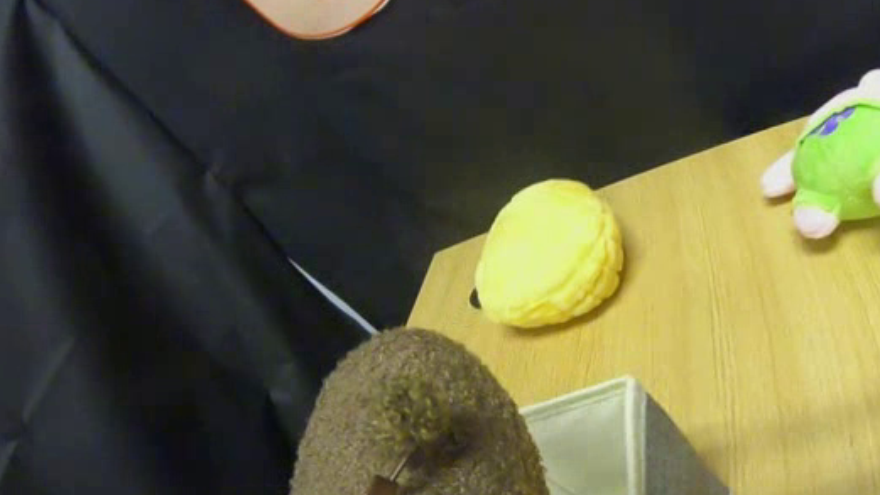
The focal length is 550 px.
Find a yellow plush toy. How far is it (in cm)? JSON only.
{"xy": [548, 264], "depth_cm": 50.8}
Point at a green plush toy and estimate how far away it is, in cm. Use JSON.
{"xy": [855, 171], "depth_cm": 36.4}
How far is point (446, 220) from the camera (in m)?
0.93
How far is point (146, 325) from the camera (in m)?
0.76
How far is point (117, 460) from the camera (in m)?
0.67
